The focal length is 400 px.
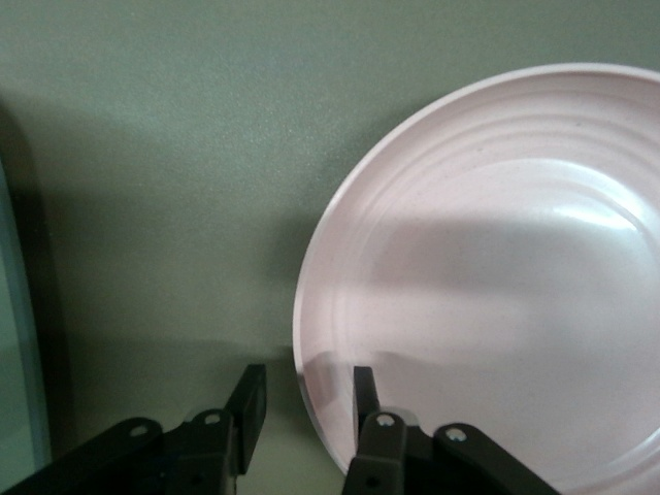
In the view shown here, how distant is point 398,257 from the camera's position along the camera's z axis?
0.171 m

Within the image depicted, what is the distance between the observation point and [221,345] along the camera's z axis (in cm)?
18.6

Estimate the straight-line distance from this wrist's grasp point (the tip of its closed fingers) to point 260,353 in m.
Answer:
0.035

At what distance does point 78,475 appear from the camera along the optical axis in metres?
0.091

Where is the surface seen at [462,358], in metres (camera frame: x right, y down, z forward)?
(0.058, 0.047, 0.177)

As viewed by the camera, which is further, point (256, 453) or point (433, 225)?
point (256, 453)

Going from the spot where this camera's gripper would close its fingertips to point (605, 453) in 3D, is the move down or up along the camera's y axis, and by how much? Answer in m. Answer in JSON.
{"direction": "down", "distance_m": 0.028}

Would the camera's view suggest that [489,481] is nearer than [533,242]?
Yes

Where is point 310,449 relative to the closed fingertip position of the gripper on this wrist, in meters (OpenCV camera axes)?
(0.000, 0.032, 0.026)

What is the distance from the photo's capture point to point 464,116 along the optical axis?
0.490 ft

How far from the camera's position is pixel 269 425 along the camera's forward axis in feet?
0.624

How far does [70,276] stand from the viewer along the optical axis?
185mm

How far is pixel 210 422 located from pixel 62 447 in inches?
5.44

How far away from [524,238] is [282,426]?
139 mm

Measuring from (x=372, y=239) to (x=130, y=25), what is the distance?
0.447 ft

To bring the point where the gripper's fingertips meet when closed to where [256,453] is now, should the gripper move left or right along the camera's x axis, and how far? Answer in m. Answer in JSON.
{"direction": "left", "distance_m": 0.027}

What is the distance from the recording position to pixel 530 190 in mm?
164

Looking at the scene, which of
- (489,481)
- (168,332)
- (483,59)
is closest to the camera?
(489,481)

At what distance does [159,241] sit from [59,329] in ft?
0.221

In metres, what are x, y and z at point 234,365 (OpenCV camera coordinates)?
(-0.046, 0.053, 0.187)

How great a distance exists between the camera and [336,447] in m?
0.169

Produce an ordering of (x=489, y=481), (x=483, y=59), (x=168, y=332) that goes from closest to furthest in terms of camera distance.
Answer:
(x=489, y=481) → (x=483, y=59) → (x=168, y=332)

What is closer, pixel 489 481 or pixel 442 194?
pixel 489 481

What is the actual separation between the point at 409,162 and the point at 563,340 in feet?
0.337

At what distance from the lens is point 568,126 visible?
154 millimetres

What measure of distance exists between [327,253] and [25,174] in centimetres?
14.2

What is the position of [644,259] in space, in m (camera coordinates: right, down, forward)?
(0.129, 0.003, 0.165)
